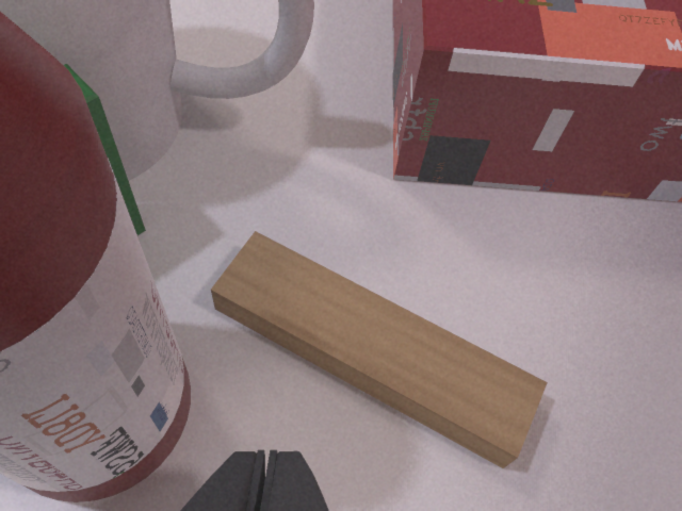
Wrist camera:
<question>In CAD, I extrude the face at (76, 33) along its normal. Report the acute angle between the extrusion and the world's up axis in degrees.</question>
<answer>87 degrees</answer>
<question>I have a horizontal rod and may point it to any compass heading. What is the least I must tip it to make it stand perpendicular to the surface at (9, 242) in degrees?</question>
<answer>23 degrees</answer>
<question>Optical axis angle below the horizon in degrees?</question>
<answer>59 degrees</answer>
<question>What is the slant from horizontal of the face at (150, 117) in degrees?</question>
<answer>87 degrees</answer>
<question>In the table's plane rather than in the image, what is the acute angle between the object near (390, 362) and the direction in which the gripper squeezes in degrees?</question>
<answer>29 degrees</answer>
